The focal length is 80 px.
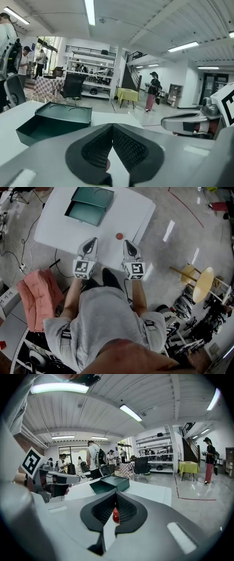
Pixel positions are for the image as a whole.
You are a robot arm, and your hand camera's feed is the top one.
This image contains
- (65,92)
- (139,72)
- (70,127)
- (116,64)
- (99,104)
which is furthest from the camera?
(139,72)

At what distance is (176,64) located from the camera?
403.4 cm

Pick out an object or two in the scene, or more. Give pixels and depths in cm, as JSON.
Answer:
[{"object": "box", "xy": [56, 121], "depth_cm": 27.5}]

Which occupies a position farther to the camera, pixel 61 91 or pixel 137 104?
pixel 137 104

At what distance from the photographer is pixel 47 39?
329.3 cm

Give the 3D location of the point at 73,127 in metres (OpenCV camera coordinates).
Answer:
(-0.175, 0.142, 0.299)

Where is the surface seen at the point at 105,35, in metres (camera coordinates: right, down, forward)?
(-0.496, -2.558, 3.048)

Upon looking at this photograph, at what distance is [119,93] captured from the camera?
2.940m

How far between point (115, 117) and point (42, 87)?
2.104 m

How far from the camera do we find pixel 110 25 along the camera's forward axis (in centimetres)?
225.3

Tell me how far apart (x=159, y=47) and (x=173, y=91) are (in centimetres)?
259.4

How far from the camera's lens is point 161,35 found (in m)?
2.246

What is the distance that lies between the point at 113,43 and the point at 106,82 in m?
2.010

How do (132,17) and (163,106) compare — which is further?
(163,106)

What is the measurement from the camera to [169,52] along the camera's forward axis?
10.939 feet

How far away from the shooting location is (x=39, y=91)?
1.566m

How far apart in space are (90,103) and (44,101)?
1435mm

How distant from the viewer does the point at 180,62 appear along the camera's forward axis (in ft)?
12.516
